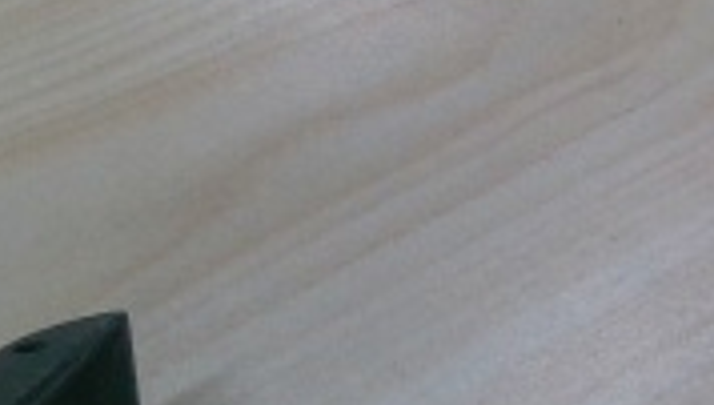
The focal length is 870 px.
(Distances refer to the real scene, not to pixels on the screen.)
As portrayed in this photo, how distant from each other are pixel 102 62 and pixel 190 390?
0.184 ft

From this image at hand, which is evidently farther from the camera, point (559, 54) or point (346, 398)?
point (559, 54)

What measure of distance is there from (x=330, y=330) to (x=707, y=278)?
0.050 meters

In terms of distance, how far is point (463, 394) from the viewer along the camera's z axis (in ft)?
0.346

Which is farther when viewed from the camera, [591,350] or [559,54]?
[559,54]

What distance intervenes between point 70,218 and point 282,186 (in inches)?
1.15

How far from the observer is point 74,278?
0.118 metres

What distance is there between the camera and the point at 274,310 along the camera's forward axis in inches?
4.51

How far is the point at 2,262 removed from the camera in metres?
0.121

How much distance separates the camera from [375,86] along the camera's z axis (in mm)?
133

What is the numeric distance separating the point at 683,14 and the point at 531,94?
30 millimetres

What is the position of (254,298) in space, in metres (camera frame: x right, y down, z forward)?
(-0.013, 0.013, 0.116)

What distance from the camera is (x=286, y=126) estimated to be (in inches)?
5.11

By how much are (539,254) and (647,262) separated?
0.048ft

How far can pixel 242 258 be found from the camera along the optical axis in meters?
0.119

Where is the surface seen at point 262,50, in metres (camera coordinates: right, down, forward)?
(-0.014, -0.023, 0.138)

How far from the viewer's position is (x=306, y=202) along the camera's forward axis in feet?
0.402

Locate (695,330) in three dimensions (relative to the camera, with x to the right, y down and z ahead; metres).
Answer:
(0.044, 0.016, 0.107)

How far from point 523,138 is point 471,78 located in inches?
0.52

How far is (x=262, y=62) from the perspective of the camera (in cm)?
13.7
